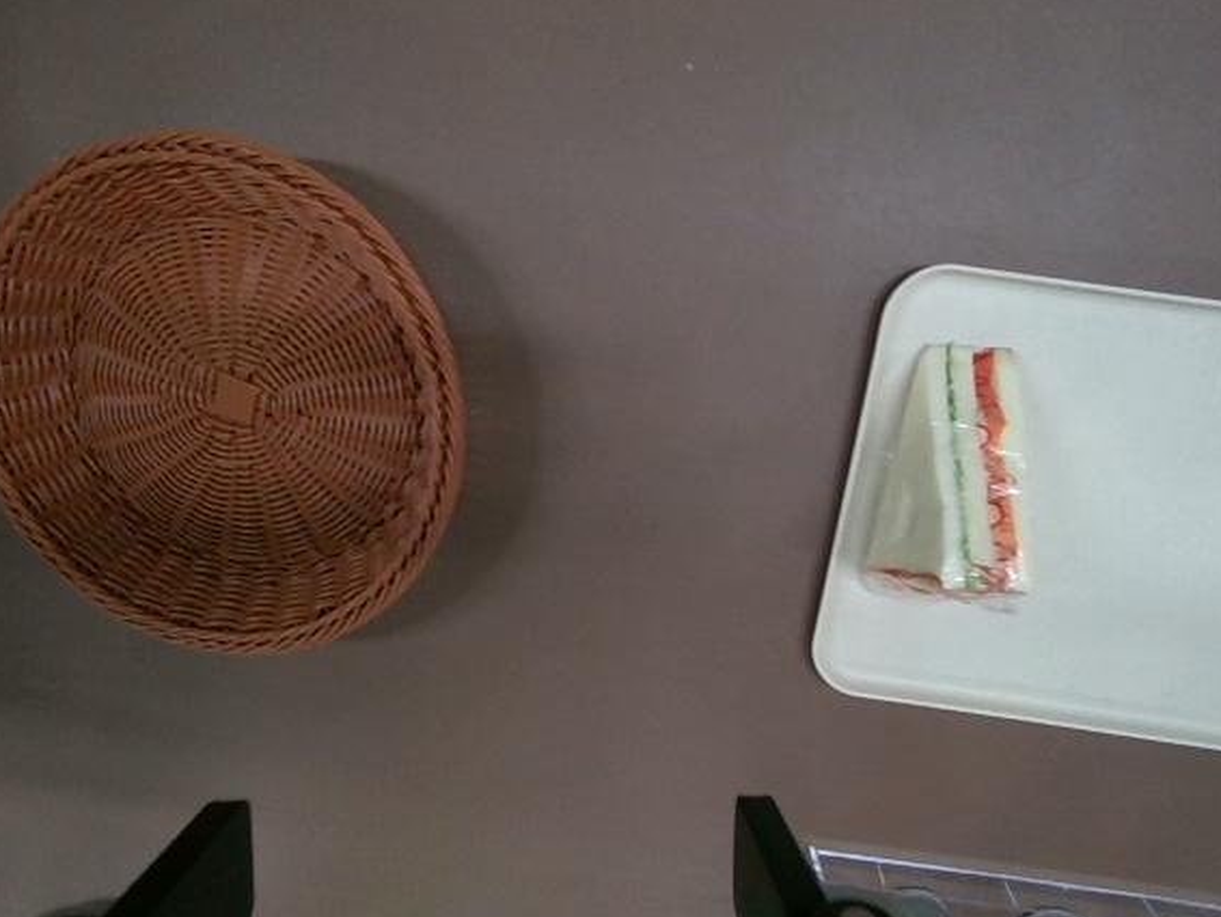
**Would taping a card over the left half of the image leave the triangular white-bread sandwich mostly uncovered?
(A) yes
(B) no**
A

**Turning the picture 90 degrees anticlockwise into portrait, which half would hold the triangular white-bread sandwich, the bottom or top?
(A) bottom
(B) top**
B

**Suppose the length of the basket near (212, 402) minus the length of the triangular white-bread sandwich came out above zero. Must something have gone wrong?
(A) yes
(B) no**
B

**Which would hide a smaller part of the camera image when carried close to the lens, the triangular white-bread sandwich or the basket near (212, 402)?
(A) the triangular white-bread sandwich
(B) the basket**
A

